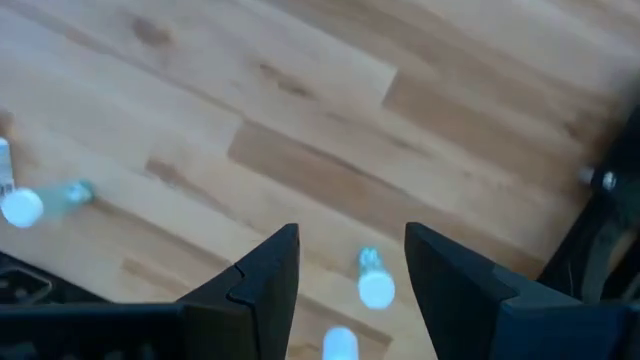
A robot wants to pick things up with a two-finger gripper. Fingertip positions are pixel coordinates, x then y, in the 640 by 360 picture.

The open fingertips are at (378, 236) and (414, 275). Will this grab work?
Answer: No

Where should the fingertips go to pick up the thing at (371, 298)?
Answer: [[343, 273], [400, 273]]

